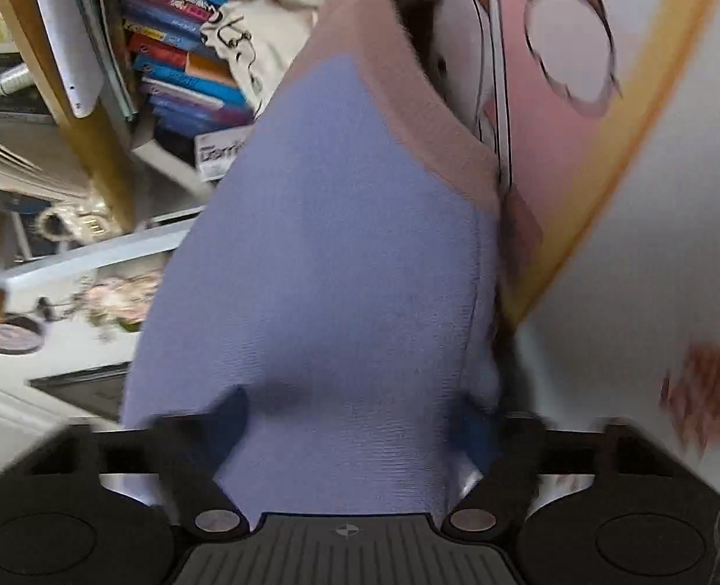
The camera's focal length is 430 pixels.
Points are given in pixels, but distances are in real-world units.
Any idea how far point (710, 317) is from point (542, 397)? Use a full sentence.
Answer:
From point (710, 317) to point (542, 397) it is 4.0 in.
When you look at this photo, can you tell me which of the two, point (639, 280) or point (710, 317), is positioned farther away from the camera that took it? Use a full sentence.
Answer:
Comparing how far point (639, 280) and point (710, 317) are from the camera, the farther is point (639, 280).
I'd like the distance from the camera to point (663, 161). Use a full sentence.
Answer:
The distance between the lens and point (663, 161) is 3.5 in.
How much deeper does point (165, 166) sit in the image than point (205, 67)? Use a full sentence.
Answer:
Point (165, 166) is more remote from the camera than point (205, 67) by 3.5 in.
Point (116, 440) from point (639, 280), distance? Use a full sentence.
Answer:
Taking depth into account, point (116, 440) and point (639, 280) are 5.5 in apart.
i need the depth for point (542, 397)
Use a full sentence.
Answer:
The distance between the lens and point (542, 397) is 6.9 in.
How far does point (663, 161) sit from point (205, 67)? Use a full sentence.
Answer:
distance from point (205, 67) to point (663, 161) is roughly 20.4 in
